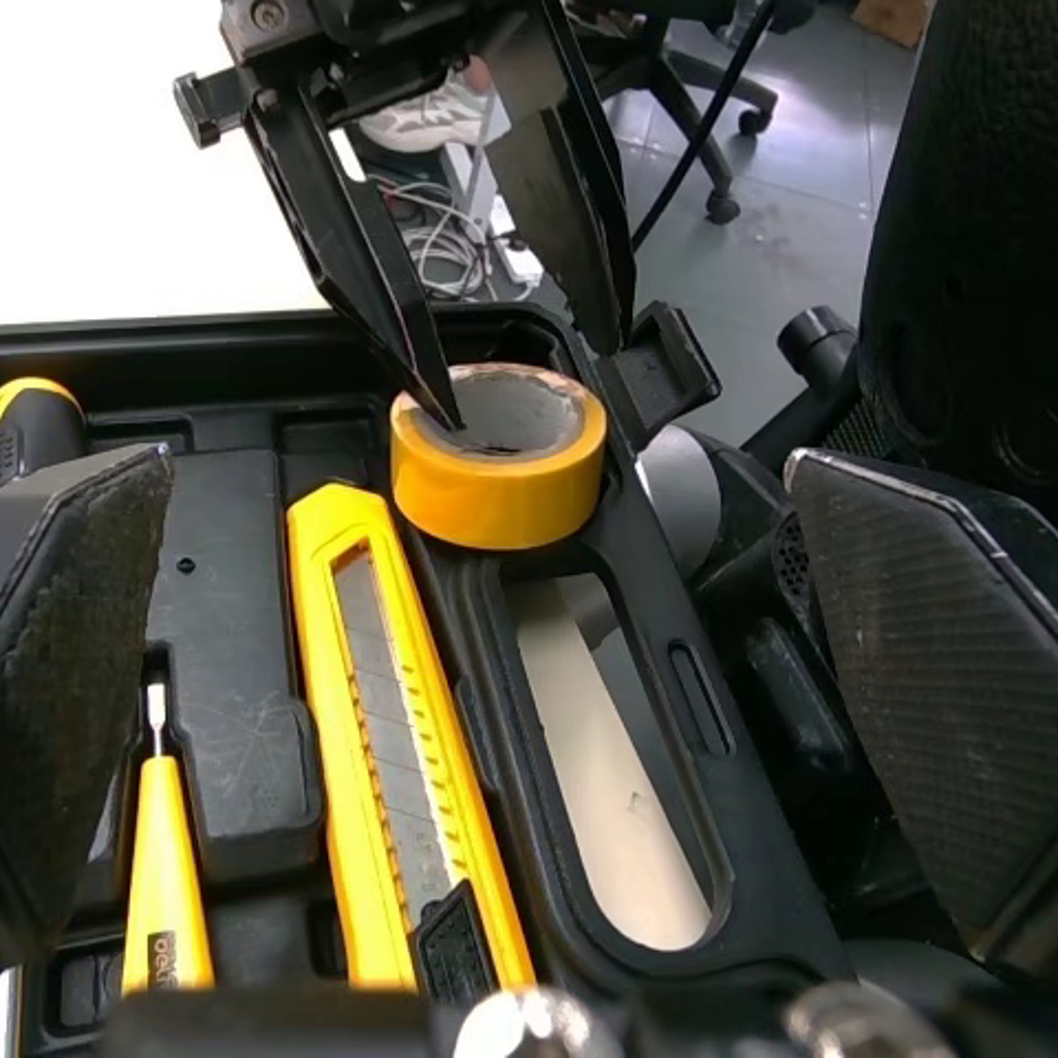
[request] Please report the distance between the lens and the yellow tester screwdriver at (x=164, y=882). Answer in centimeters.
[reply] It's roughly 15.2 centimeters from the lens.
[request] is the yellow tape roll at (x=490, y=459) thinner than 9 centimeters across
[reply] Yes.
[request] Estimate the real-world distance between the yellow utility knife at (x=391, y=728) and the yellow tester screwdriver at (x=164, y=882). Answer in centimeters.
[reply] Estimated: 5.2 centimeters.
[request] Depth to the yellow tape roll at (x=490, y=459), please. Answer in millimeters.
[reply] Depth: 196 millimeters.
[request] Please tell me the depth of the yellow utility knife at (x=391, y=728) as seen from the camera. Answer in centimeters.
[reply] Around 17.9 centimeters.
